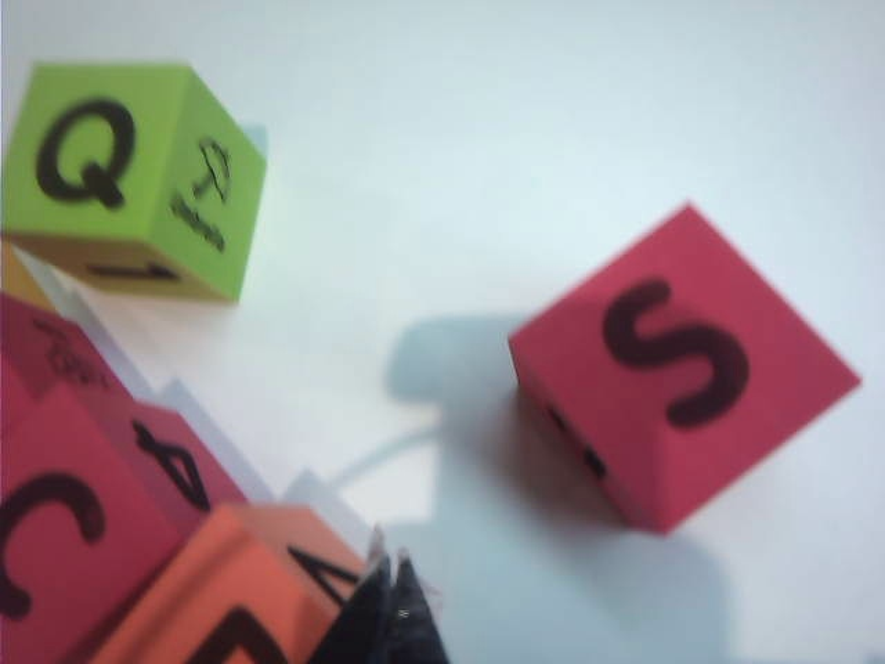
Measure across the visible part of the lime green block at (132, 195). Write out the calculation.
Physical size: about 7.0 cm
Opposite edges: (124, 290), (143, 66)
Apparent size = sqrt((143 - 124)^2 + (290 - 66)^2) = 225 px
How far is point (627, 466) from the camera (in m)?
0.12
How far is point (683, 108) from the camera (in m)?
0.20
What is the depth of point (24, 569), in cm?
14.0
